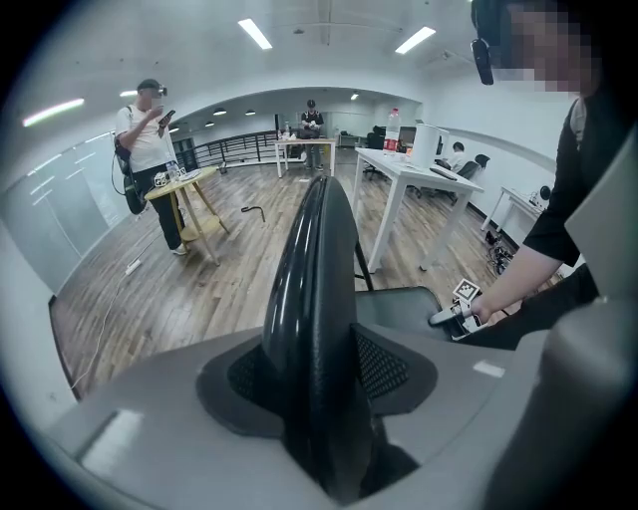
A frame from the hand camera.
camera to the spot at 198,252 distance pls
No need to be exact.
I'd estimate 51 in.
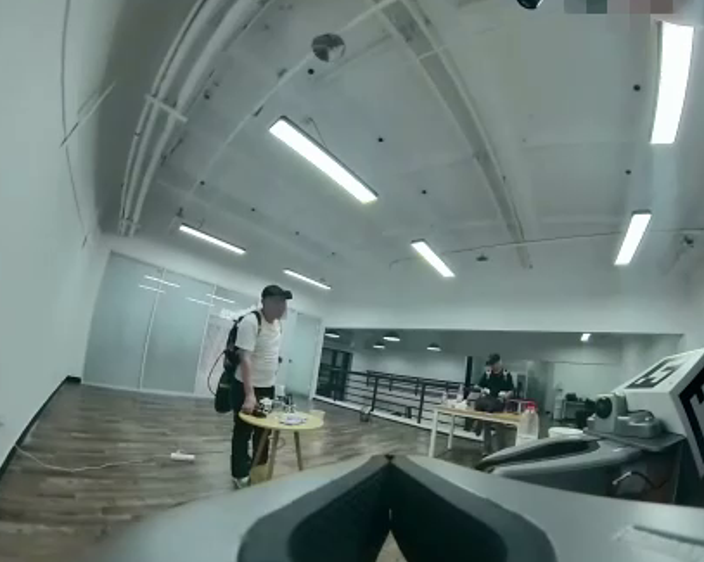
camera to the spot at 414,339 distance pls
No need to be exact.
I'd estimate 213 in.
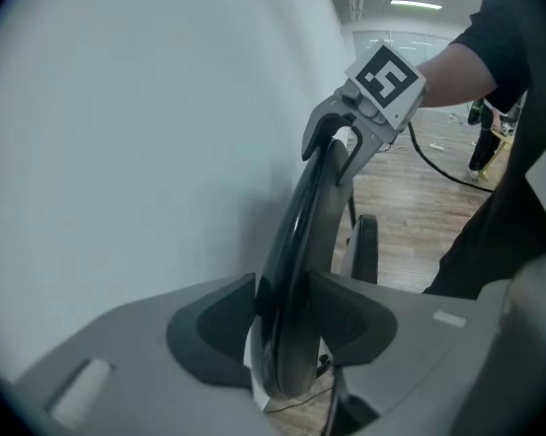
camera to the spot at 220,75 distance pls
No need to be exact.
I'd estimate 5 in.
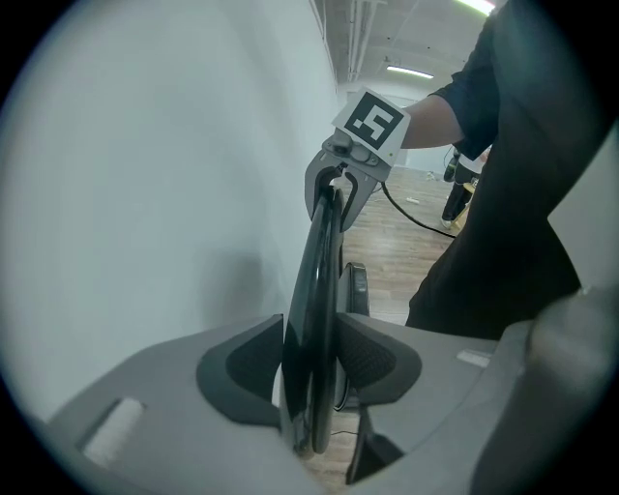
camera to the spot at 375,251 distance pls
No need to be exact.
I'd estimate 54 in.
